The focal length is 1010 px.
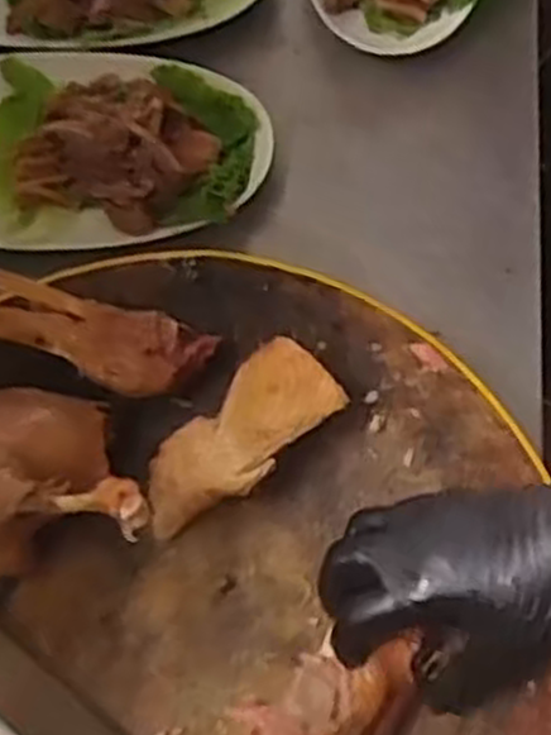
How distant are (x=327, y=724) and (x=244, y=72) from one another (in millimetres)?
498

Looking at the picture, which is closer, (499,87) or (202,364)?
(202,364)

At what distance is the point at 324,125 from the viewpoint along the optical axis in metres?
0.755

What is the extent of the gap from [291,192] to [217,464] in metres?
0.260

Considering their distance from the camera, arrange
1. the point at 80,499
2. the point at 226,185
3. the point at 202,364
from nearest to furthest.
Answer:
the point at 80,499, the point at 202,364, the point at 226,185

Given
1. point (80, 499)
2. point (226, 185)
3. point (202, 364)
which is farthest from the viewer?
point (226, 185)

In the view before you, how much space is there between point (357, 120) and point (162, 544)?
0.356m

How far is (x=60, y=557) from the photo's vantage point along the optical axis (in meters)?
0.600

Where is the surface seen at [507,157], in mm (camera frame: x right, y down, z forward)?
(178, -160, 769)

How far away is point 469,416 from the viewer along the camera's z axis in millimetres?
606

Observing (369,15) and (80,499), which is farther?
(369,15)

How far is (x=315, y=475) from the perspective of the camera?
1.961 ft

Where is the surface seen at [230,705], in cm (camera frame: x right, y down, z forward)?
(-2.5, 18.7, 55.5)

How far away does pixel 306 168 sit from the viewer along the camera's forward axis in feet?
2.454

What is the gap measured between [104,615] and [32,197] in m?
0.321

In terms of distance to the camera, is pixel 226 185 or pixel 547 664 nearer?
pixel 547 664

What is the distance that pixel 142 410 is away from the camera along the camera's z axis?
0.617 metres

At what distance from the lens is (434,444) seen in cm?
60.4

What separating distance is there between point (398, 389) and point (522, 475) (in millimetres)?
91

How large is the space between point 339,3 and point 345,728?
552 millimetres

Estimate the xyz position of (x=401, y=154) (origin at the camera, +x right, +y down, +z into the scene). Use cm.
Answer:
(9.5, -15.9, 75.9)

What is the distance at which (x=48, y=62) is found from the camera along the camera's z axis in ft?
2.591

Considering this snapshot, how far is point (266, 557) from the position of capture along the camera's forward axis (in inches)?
23.12
